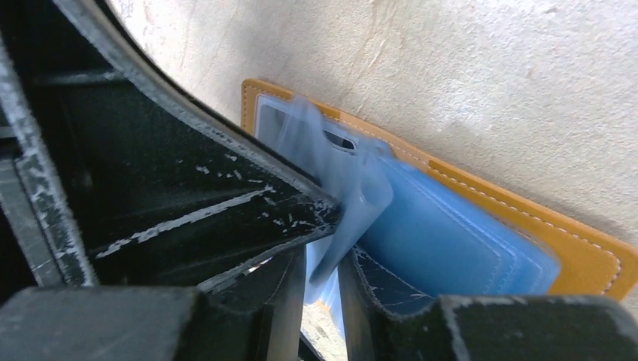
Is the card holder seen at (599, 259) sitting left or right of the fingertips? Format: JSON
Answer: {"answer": "right"}
